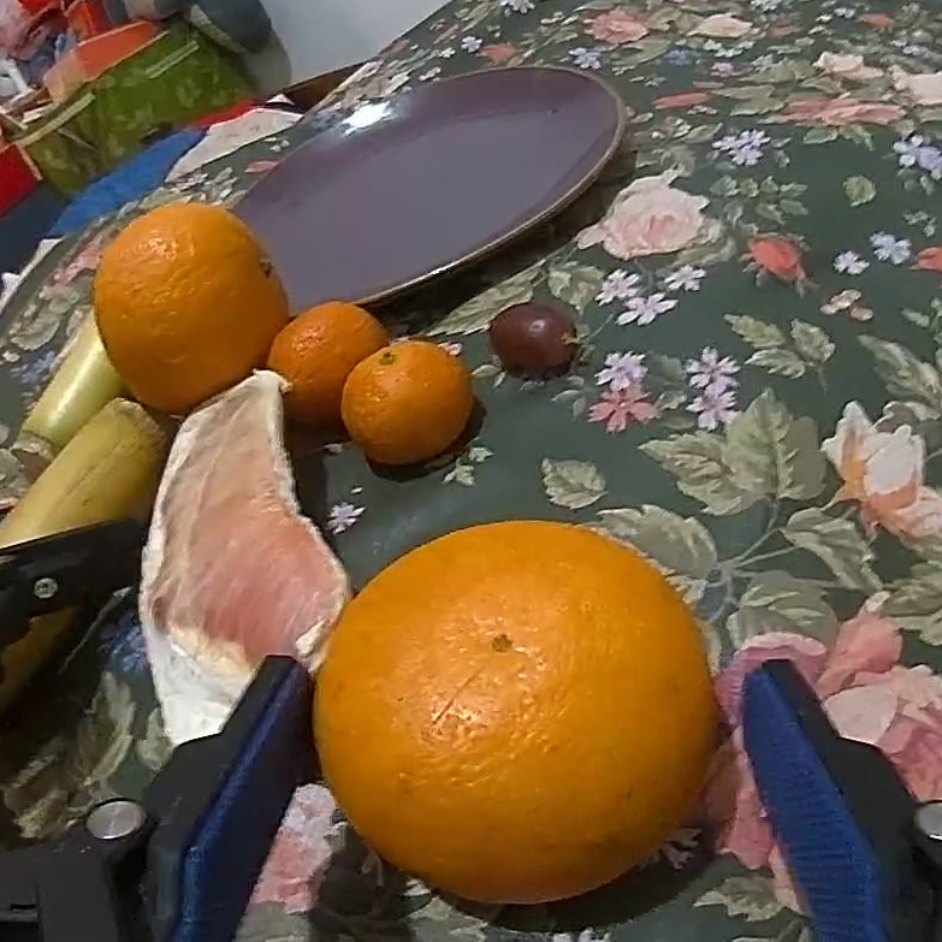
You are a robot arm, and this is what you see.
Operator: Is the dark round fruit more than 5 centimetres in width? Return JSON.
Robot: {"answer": false}
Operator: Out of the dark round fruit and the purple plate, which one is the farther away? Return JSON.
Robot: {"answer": "purple plate"}
